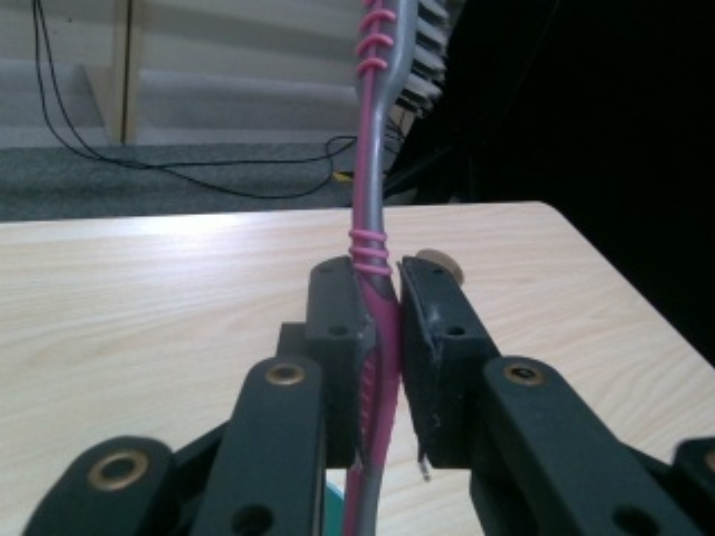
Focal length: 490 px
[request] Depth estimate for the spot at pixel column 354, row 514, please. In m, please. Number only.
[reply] 0.107
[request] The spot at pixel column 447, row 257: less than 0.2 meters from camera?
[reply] no
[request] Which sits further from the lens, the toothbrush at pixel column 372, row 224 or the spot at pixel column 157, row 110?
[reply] spot at pixel column 157, row 110
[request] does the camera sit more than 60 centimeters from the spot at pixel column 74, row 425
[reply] no
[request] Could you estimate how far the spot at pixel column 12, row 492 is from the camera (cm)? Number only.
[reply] 21.3
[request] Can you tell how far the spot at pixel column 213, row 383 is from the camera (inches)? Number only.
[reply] 11.3
